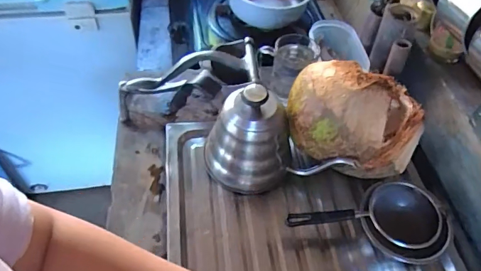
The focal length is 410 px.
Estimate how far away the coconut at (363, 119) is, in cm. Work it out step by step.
Edges: (287, 117), (423, 117)
Actual size ≈ 20.4 cm
Size in the image = 423 − 287 = 136 px
Depth = focal length × actual size ÷ size in the image = 410 × 20.4 ÷ 136 = 61.5 cm
